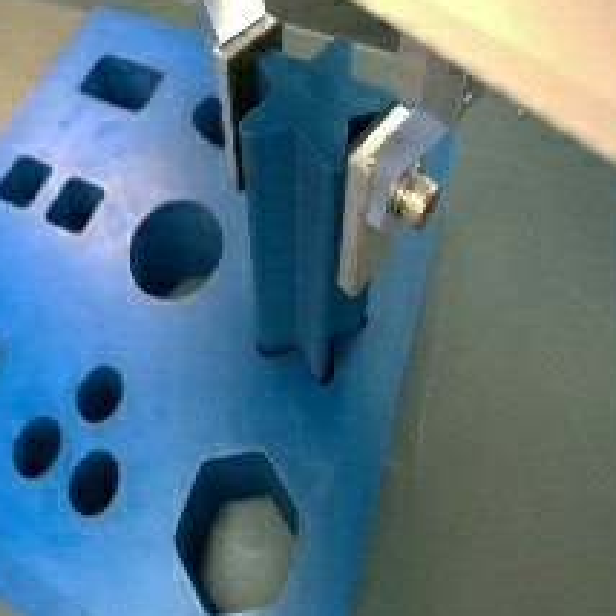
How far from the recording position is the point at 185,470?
16.4 centimetres

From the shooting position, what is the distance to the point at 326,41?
346 millimetres

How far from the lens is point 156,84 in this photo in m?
0.258

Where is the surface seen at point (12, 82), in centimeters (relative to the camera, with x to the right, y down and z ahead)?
(-22.3, -12.8, 32.2)

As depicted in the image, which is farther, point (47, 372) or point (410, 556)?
point (410, 556)

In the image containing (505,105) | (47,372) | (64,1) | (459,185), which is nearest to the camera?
(47,372)

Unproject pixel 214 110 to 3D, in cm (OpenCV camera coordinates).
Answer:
(-5.3, -8.4, 25.0)

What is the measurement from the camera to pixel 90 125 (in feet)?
0.768

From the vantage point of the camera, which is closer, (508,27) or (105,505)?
(508,27)

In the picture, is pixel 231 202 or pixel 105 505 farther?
pixel 231 202

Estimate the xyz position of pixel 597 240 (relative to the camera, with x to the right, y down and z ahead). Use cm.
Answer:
(17.3, -3.0, 27.8)

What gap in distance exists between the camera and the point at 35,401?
172mm

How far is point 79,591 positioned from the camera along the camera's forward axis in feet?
0.482

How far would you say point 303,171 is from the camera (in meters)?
0.120

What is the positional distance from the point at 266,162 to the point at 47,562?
128 millimetres

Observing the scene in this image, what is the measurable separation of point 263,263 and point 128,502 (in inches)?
3.26

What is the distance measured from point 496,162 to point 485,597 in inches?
7.87

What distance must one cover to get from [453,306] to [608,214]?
11.6 centimetres

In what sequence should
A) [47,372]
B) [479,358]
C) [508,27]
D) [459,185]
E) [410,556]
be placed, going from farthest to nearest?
[459,185] > [479,358] > [410,556] > [47,372] > [508,27]

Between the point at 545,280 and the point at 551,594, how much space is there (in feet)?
0.417

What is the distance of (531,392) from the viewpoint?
0.776ft

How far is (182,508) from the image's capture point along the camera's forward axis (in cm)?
15.9

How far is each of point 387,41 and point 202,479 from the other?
27.9 cm
